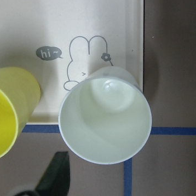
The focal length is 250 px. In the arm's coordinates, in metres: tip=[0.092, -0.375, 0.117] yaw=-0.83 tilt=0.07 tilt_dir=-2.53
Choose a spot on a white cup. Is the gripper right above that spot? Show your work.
White cup: pixel (105, 122)
Where the gripper would land: (145, 123)
Offset right in the picture: about -0.040 m
Offset up in the picture: about -0.020 m
Picture right, in the arm's axes = (cos(yaw), sin(yaw)) = (cos(-0.83), sin(-0.83)) = (0.675, -0.738)
Picture up, in the arm's axes = (-sin(yaw), cos(yaw)) = (0.738, 0.675)
Move = offset right * picture right + offset up * picture up = -0.040 * (0.675, -0.738) + (-0.020) * (0.738, 0.675) = (-0.042, 0.016) m
Target = tip + move = (0.092, -0.375) + (-0.042, 0.016) = (0.050, -0.359) m
Distance to move = sqrt((-0.042)^2 + 0.016^2) = 0.045 m
Lined up (within 0.02 m)? 0.045 >= 0.02, so no
